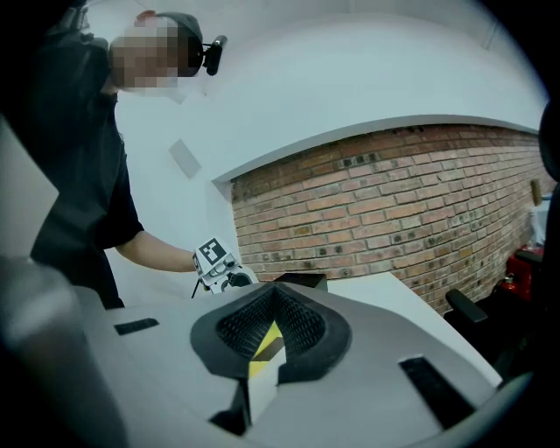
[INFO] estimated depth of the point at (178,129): 66.6 cm
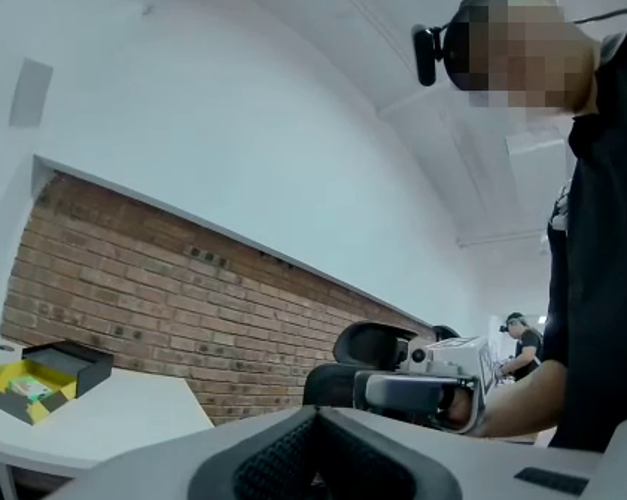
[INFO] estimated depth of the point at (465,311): 293.3 cm
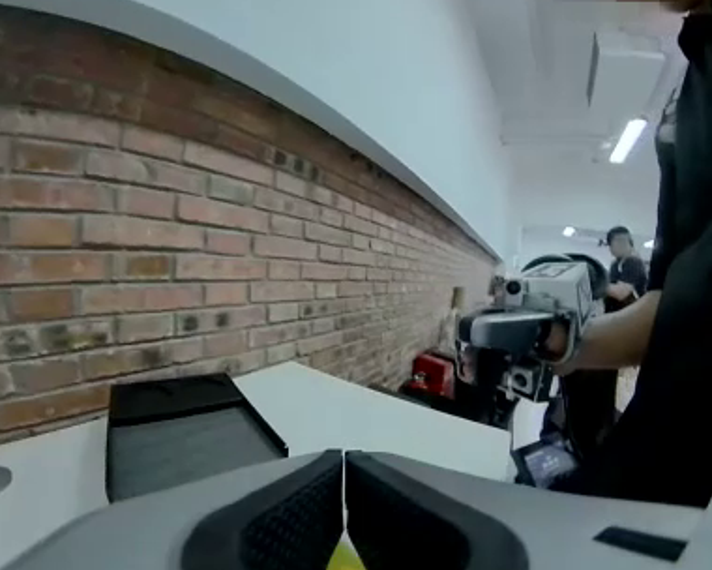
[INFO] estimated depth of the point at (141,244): 44.0 cm
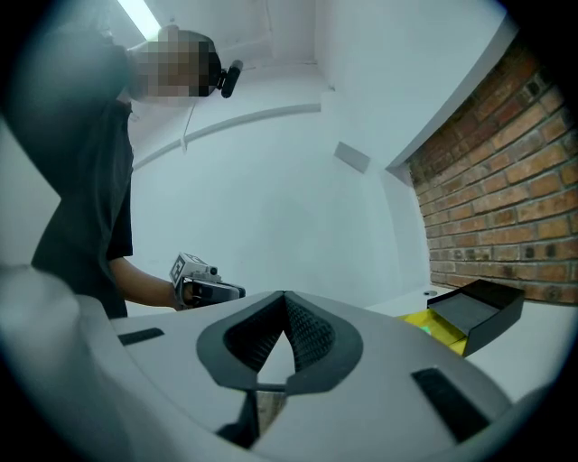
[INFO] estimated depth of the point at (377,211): 71.6 cm
